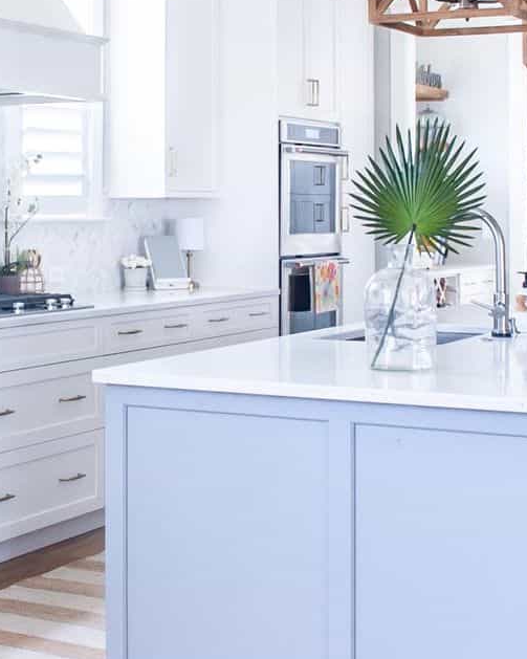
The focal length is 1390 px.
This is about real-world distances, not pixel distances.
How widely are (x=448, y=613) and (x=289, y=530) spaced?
400 millimetres

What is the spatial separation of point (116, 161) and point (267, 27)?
1.00m

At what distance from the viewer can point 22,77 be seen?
5015mm

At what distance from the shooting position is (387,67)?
7904mm

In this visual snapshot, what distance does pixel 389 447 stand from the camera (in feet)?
9.90

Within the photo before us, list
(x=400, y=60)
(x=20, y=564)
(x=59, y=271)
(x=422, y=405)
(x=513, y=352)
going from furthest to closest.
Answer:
(x=400, y=60)
(x=59, y=271)
(x=20, y=564)
(x=513, y=352)
(x=422, y=405)

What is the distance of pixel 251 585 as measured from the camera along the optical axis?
3.19 meters

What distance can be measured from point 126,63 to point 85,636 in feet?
9.83

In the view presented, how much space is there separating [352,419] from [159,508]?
22.1 inches

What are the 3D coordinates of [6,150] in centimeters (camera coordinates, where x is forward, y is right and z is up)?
(565, -106, 74)

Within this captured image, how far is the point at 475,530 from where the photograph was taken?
2.95m

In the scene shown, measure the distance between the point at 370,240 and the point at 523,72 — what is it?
2348 millimetres

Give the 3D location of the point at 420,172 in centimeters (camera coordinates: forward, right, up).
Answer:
(463, 53, 53)

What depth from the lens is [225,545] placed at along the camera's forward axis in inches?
127

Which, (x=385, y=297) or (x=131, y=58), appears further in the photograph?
(x=131, y=58)

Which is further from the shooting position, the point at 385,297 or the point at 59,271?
the point at 59,271

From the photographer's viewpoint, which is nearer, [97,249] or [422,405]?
[422,405]

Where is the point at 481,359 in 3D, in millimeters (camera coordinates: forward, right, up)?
(3571, 557, -76)

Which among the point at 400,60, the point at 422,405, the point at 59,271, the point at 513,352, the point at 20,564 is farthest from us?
the point at 400,60

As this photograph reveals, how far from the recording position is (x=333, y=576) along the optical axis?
309cm

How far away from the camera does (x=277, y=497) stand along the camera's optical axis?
124 inches

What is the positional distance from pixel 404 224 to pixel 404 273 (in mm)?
1228

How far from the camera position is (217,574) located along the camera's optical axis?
10.6ft
